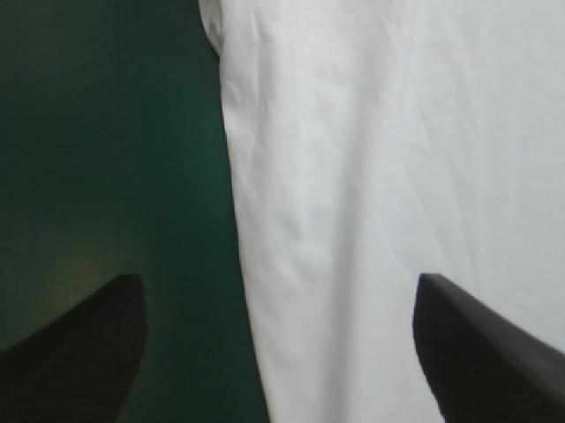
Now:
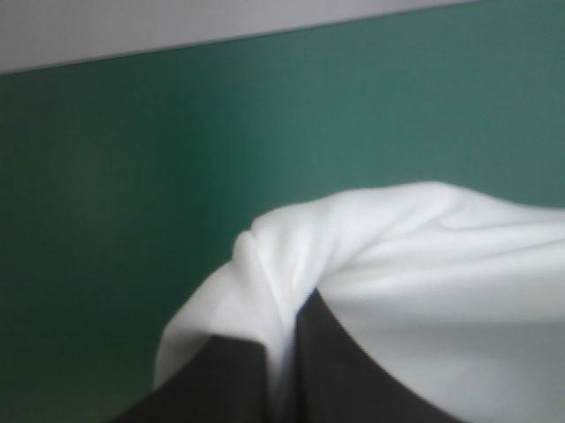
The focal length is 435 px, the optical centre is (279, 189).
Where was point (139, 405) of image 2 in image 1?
on the gripper
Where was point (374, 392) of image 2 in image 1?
on the gripper
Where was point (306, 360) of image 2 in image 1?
on the gripper
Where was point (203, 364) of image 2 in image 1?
on the gripper
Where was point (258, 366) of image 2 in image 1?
on the gripper
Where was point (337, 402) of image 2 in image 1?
on the gripper
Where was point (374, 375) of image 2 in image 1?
on the gripper
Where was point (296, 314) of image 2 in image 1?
moved
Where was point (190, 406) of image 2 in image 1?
on the gripper
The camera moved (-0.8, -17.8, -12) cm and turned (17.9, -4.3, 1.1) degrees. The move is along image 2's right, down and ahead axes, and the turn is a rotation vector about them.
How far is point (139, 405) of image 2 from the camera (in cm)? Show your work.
Same point in image 1: it moves with the camera, so can't triangulate
Estimated depth ≈ 6.2 cm
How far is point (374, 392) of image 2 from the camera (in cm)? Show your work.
Same point in image 1: it moves with the camera, so can't triangulate
Estimated depth ≈ 6.6 cm
